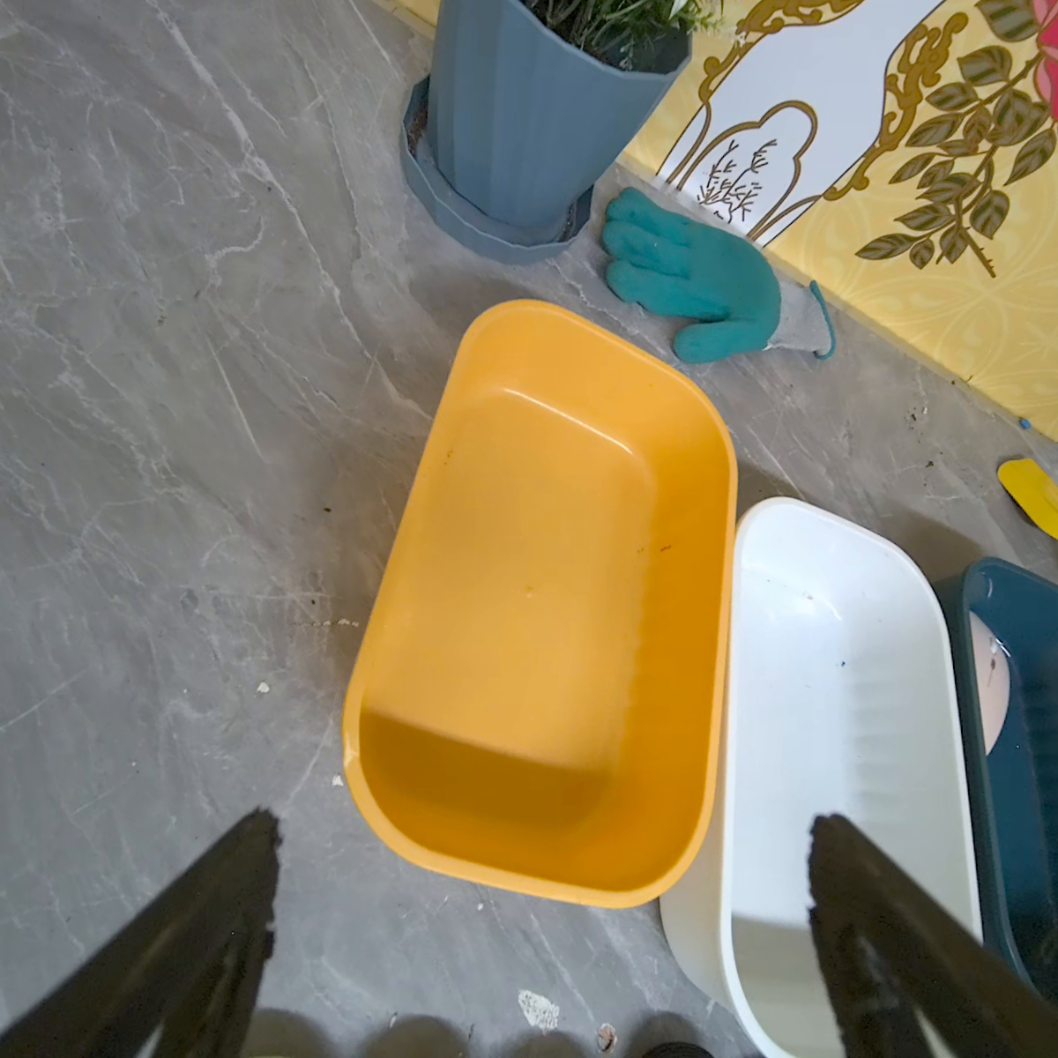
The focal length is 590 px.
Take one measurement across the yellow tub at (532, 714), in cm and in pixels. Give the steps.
Physical size ≈ 24.7 cm
Edge pixels: (494, 885), (634, 347)
Apparent size = √((634 - 494)² + (885 - 347)²) = 556 px
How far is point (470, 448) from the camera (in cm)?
32.9
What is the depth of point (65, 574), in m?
0.240
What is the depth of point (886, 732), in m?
0.365
